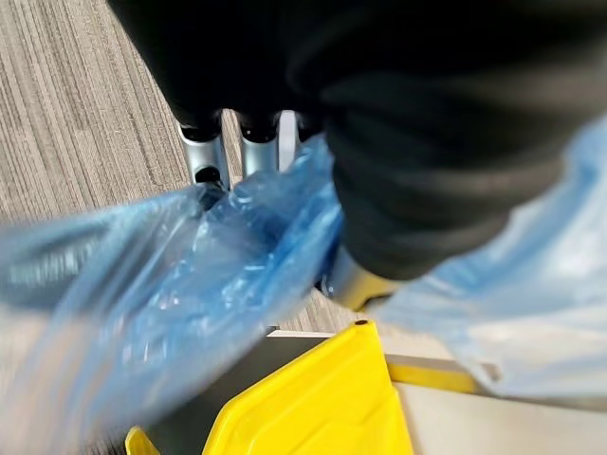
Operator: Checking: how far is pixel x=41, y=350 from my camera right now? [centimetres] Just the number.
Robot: 8.7
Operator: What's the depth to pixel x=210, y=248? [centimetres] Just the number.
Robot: 11.0
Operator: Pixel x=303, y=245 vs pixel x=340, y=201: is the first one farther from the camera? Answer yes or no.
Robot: Yes
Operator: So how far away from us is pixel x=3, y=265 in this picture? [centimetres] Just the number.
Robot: 8.7
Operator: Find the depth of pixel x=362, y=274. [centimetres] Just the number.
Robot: 8.9
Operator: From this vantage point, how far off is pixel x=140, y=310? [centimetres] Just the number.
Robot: 10.6
